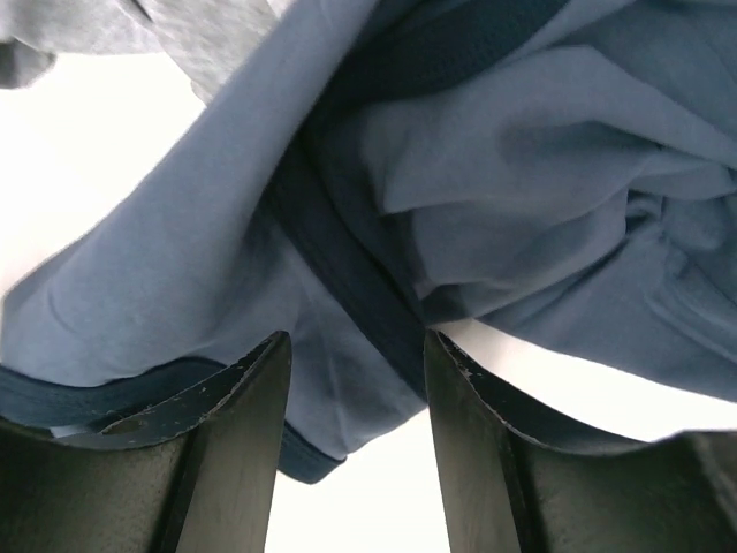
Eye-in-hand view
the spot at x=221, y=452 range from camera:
0.08 m
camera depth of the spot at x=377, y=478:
0.21 m
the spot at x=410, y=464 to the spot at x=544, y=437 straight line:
0.15 m
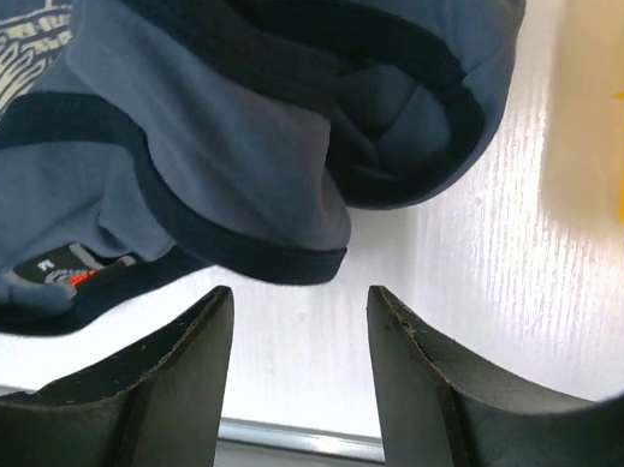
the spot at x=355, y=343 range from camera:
0.22 m
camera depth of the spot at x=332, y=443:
0.23 m
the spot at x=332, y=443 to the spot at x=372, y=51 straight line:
0.18 m
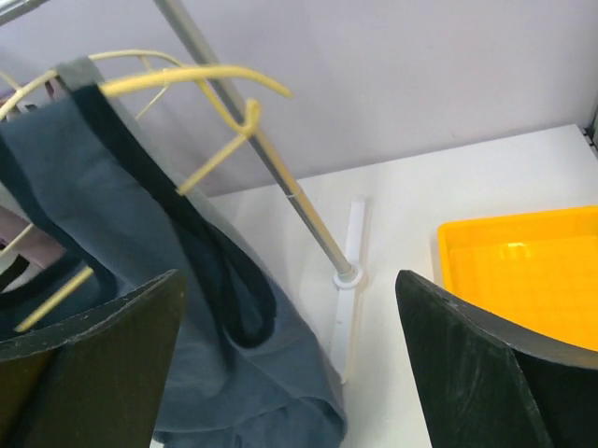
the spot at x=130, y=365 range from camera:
0.10 m
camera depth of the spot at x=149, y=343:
0.11 m
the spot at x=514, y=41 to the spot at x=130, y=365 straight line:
0.74 m
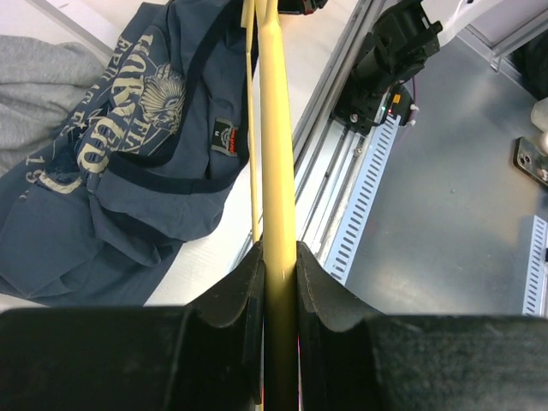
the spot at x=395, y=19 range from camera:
0.43 m
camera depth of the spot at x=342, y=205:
0.49 m
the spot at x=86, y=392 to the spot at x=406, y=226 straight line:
0.54 m
